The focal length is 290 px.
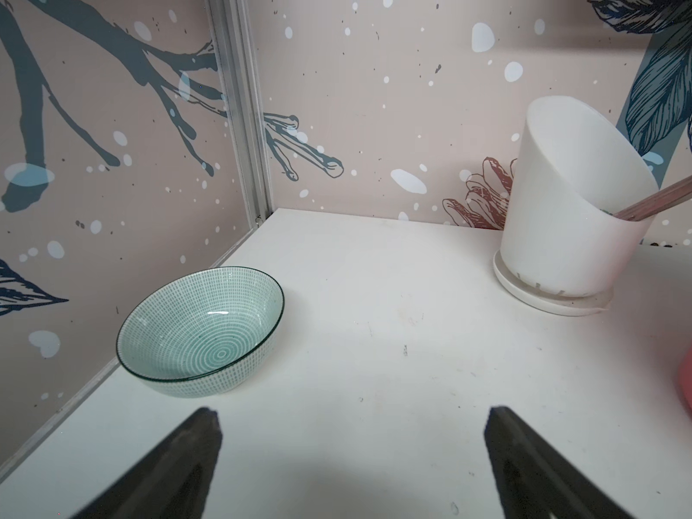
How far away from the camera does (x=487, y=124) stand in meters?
0.428

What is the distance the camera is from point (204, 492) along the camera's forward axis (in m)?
0.087

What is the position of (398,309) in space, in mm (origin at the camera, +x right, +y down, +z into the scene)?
(56, 49, 306)

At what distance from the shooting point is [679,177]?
40.4 centimetres

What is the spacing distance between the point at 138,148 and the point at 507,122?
19.02 inches

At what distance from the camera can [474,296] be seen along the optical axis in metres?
0.320

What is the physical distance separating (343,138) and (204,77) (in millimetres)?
211

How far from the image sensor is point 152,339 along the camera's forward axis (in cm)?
22.7

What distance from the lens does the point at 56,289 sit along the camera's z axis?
10.44 inches

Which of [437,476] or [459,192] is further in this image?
[459,192]

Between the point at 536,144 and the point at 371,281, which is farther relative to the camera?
the point at 371,281

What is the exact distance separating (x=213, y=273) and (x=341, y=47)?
0.357 metres

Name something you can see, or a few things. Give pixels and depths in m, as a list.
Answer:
- green bowl (199,332): 0.257 m

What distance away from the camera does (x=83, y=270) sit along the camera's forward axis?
283mm

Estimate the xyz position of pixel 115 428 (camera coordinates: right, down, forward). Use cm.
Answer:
(-16.2, 11.2, 21.3)

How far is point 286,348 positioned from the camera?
0.268m

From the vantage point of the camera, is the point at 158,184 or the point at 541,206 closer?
the point at 541,206

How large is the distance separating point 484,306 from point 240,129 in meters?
0.429
